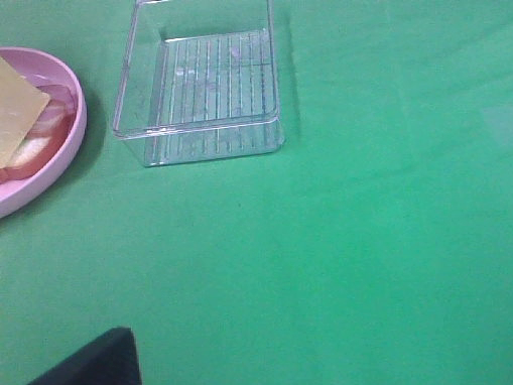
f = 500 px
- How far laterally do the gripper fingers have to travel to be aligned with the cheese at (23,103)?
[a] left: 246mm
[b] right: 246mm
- [a] left: 246mm
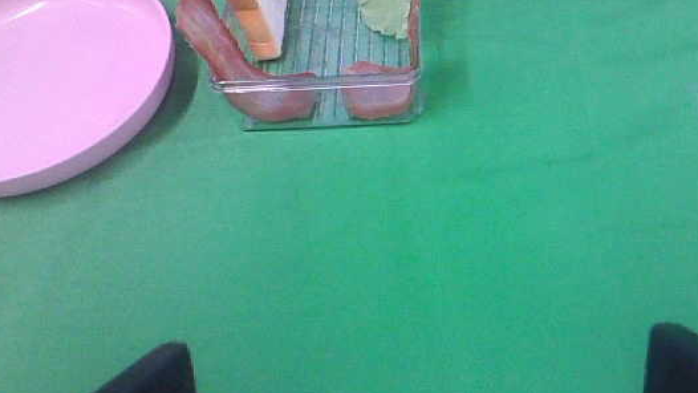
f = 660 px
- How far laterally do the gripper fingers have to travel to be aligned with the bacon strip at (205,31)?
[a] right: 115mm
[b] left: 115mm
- [b] left: 115mm
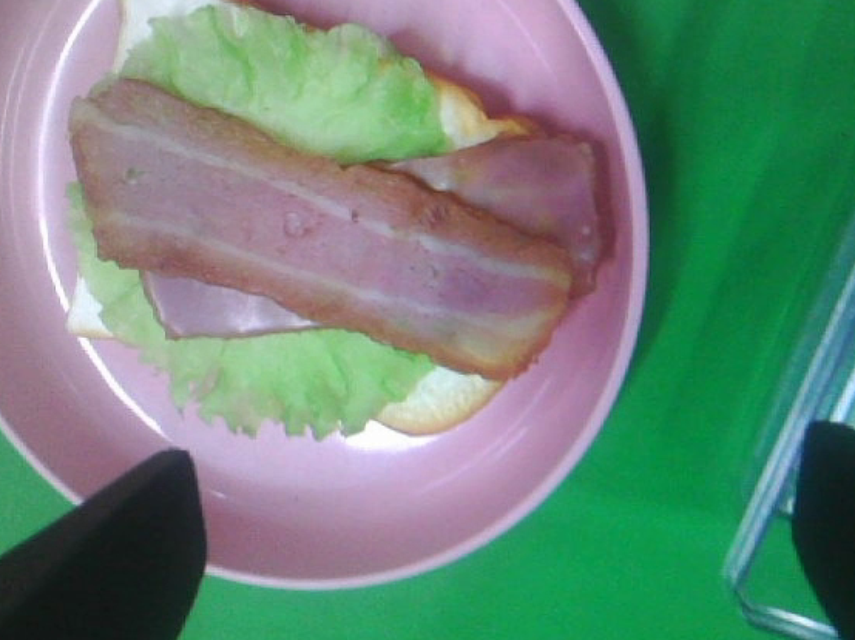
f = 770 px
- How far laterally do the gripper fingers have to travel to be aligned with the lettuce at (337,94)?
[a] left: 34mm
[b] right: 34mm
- [a] left: 34mm
